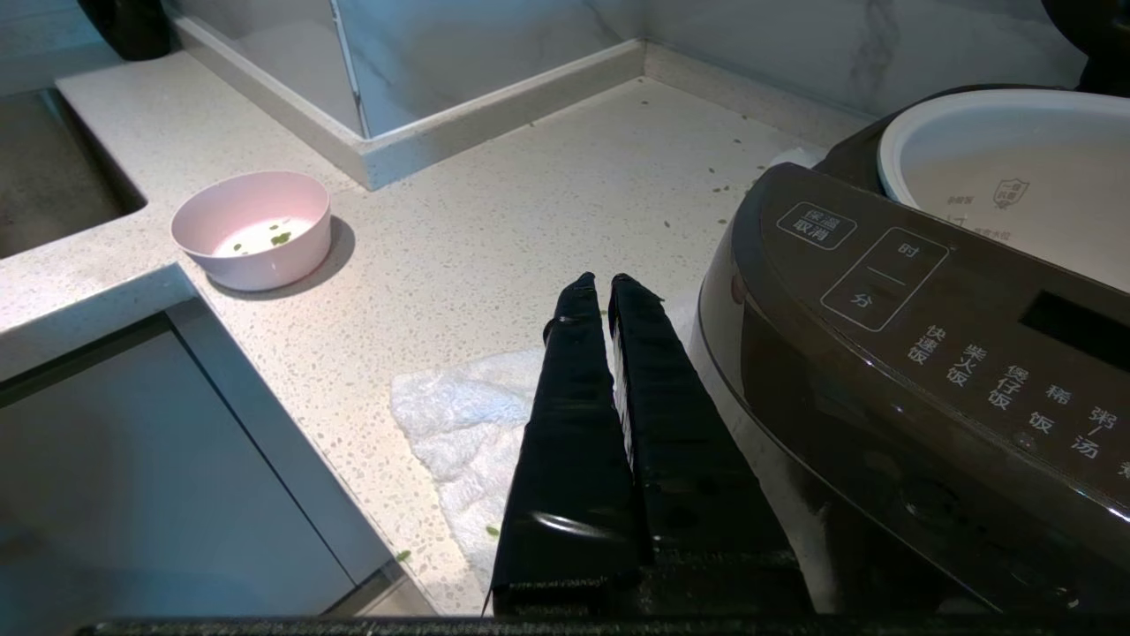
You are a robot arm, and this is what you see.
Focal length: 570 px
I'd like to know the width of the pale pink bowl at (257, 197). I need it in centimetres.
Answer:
11.5
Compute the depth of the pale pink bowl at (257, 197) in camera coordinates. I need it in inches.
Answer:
19.2
